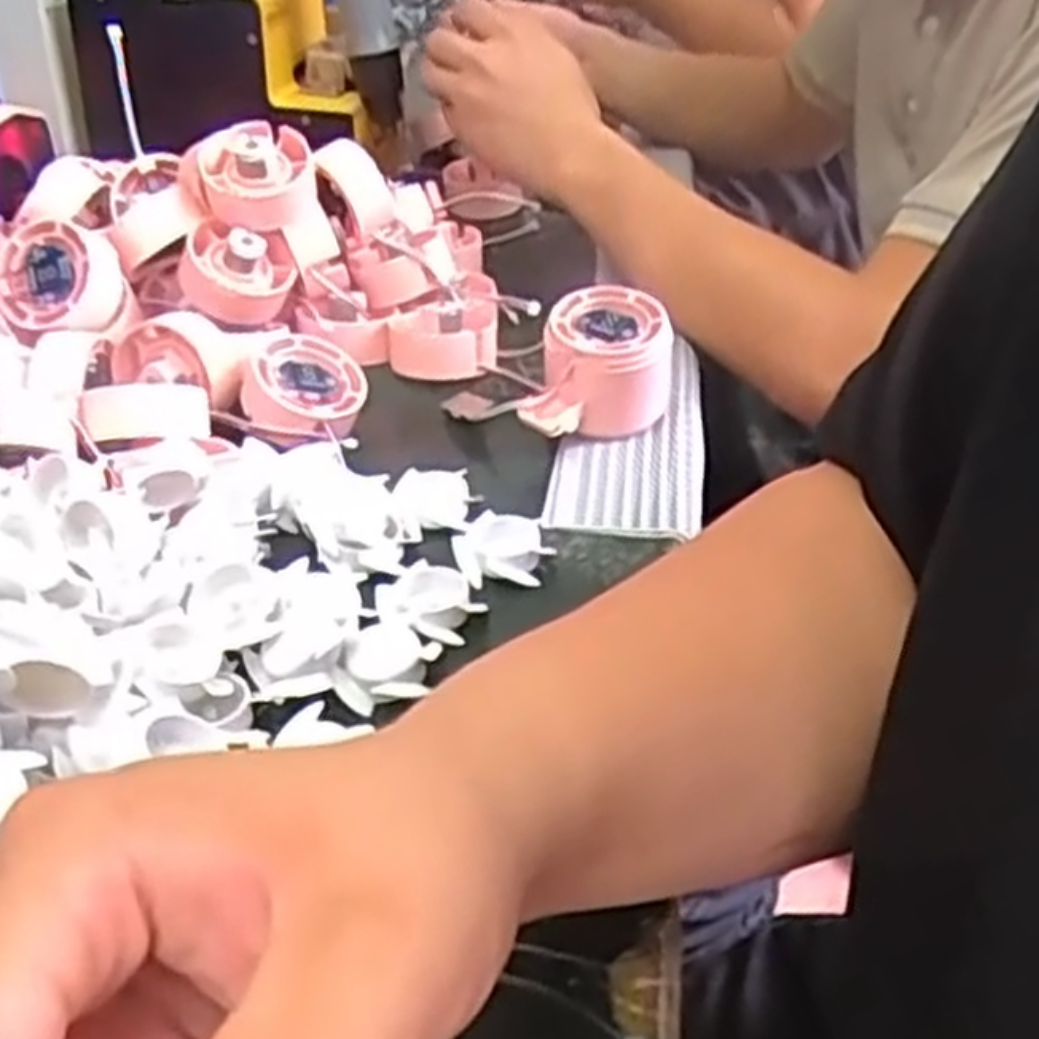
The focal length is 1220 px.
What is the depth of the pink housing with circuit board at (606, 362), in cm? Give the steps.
Edge pixels: (517, 407), (667, 406)
Actual size ≈ 6.9 cm
Apparent size = sqrt((667 - 517)^2 + (407 - 406)^2) = 150 px
Distance = focal length * actual size / apparent size = 1220 * 6.9 / 150 = 56.1 cm
